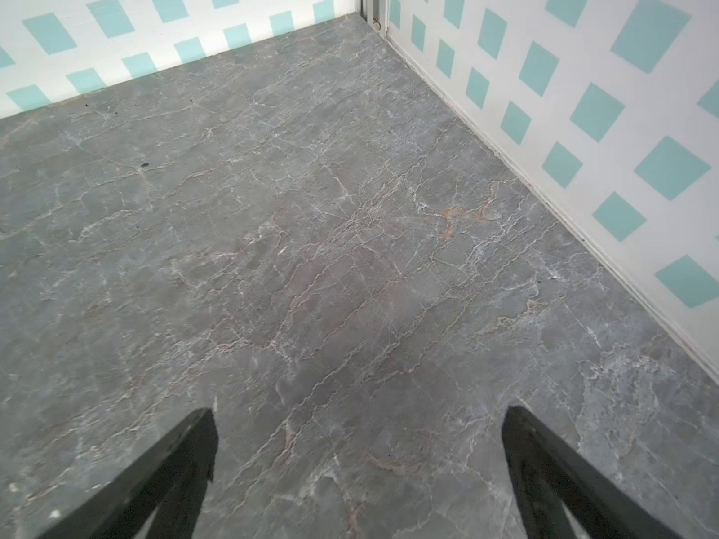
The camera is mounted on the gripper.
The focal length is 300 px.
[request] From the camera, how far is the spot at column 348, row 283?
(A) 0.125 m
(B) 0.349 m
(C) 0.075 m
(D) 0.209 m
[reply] D
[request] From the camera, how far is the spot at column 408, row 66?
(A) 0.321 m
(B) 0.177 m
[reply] A
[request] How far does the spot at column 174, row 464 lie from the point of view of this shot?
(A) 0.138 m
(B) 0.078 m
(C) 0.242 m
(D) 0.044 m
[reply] B
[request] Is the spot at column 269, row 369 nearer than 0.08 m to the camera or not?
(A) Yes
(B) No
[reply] B
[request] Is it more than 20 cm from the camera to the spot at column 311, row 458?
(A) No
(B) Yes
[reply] A
